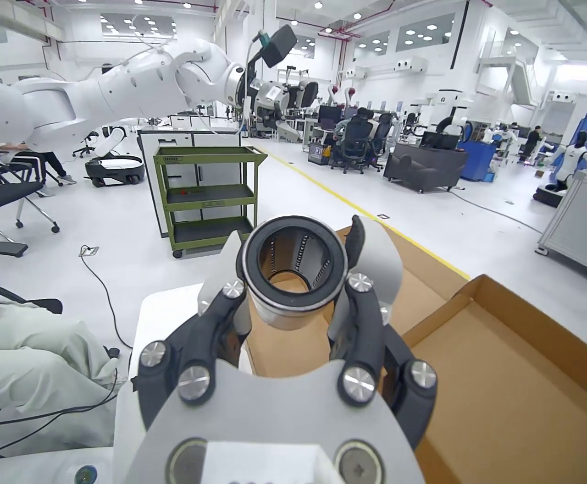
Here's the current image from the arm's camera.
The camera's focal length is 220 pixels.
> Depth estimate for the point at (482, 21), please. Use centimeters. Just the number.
386.0
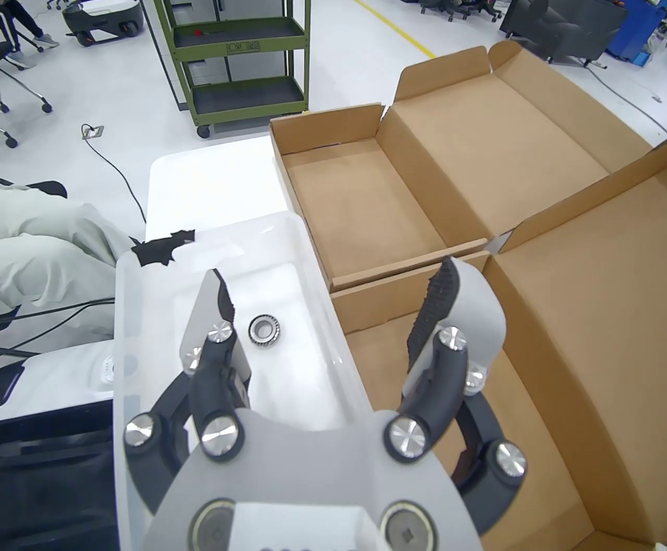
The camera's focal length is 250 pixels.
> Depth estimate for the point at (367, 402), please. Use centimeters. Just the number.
19.0
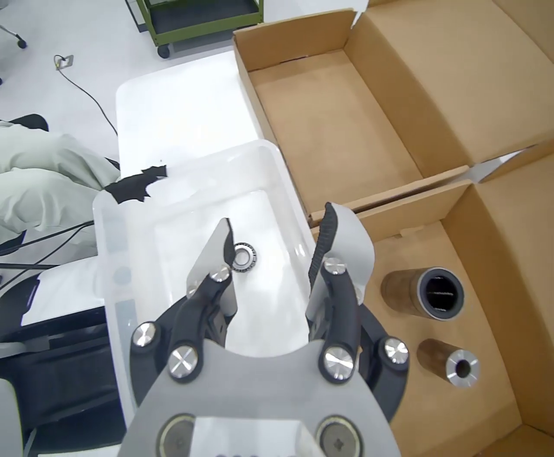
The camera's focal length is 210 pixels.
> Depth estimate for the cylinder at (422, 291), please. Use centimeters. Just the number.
18.8
